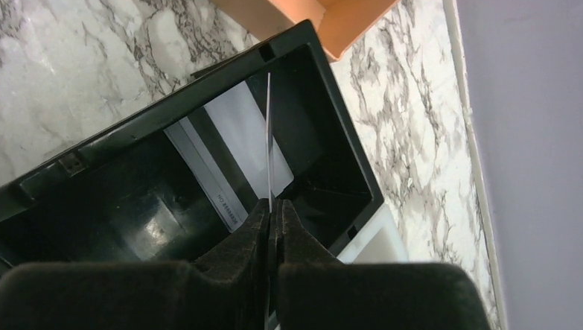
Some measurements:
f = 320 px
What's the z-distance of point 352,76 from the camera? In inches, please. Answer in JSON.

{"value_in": 11.6}

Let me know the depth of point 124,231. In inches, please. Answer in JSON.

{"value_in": 7.2}

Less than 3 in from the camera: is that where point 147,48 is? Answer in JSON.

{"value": false}

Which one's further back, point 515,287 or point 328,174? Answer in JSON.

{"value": "point 515,287"}

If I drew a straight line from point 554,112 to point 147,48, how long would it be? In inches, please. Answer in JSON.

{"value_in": 18.0}

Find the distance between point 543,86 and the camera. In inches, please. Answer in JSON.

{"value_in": 15.3}

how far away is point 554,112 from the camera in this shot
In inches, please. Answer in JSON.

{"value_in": 15.5}

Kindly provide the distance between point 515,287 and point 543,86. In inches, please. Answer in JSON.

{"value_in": 14.1}

